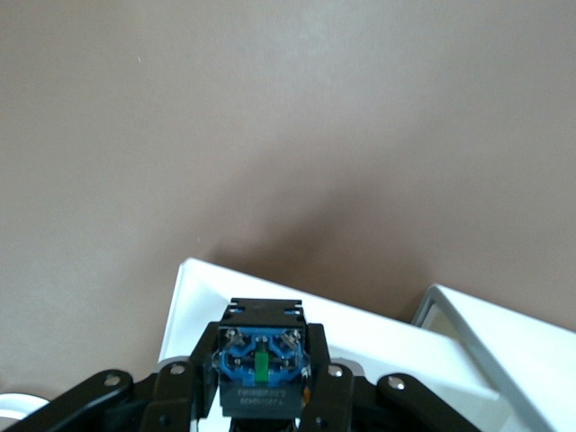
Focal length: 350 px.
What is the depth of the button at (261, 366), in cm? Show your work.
Physical size: about 1.2 cm
Opposite edges: (261, 351), (261, 382)
Size in pixels = 382 - 351 = 31 px
Depth = focal length * physical size / size in pixels = 350 * 1.2 / 31 = 13.5 cm
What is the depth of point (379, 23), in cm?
28.1
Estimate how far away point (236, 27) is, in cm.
28.6
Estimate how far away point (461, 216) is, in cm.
32.2
